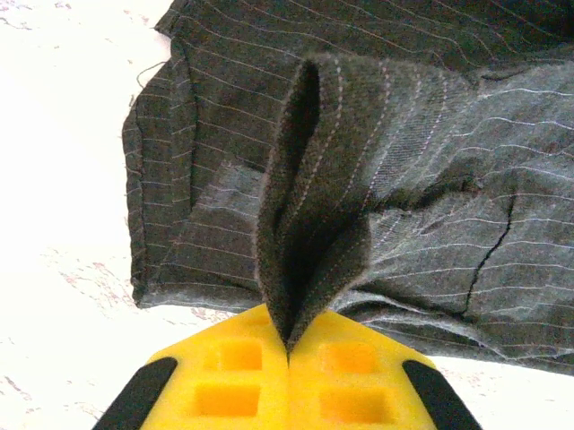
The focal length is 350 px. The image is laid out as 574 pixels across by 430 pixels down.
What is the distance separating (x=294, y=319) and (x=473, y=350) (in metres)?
0.165

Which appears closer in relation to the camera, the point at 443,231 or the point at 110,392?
the point at 443,231

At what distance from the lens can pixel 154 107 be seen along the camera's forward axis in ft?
0.619

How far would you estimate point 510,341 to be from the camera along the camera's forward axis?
192mm

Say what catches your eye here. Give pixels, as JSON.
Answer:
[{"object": "dark striped shirt", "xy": [421, 152]}]

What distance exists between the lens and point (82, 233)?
0.196 m

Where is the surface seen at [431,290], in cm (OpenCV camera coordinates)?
(7.8, 4.1, 18.6)

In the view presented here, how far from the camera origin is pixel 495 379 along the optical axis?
0.688ft

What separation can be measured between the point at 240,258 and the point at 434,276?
0.337 feet

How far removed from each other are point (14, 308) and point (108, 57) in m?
0.152

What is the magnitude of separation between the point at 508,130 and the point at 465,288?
0.084m

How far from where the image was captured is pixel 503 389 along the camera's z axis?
0.691 ft

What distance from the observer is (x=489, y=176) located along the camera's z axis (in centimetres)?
18.0

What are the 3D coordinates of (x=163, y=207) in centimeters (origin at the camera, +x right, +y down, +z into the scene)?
(-6.8, -0.3, 19.6)

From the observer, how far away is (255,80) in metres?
0.184

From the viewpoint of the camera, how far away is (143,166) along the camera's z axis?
19.3cm
